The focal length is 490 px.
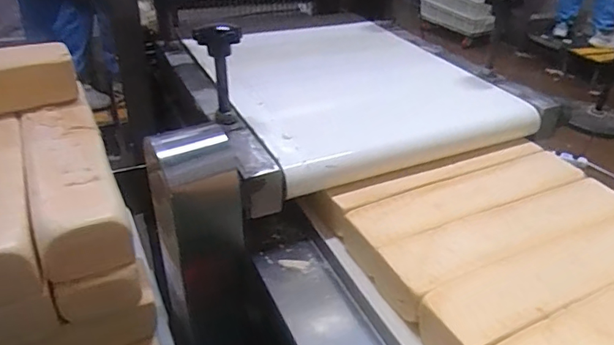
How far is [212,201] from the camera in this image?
66.5 centimetres

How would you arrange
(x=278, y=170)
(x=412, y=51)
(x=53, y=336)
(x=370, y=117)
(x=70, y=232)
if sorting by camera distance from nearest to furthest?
1. (x=70, y=232)
2. (x=53, y=336)
3. (x=278, y=170)
4. (x=412, y=51)
5. (x=370, y=117)

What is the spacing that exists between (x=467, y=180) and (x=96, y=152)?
0.463m

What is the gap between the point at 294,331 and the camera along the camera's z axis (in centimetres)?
50.4

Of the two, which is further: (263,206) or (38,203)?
(263,206)

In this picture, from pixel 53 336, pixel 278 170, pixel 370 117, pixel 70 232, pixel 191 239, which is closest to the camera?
pixel 70 232

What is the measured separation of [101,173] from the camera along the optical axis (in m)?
0.505

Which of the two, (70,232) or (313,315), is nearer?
(70,232)

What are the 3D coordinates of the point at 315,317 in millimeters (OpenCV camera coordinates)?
(10, 152, 521)

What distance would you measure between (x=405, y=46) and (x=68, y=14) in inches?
74.13

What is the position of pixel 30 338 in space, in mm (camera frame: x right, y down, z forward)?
(-256, 154, 475)

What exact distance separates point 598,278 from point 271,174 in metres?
0.372

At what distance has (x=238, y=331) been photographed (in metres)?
0.856

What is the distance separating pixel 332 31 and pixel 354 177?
0.541 m

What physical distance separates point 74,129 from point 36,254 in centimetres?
19.4

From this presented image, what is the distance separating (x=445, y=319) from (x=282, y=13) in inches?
41.86

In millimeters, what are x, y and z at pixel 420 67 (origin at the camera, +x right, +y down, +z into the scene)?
(257, -237, 1091)

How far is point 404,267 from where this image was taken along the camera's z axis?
51.6cm

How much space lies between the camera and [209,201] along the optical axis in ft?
2.183

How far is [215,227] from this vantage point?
70.9 centimetres

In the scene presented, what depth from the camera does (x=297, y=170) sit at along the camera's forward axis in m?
0.607

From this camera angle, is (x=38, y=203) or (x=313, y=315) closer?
(x=38, y=203)

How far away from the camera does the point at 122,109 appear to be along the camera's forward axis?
2.269 meters
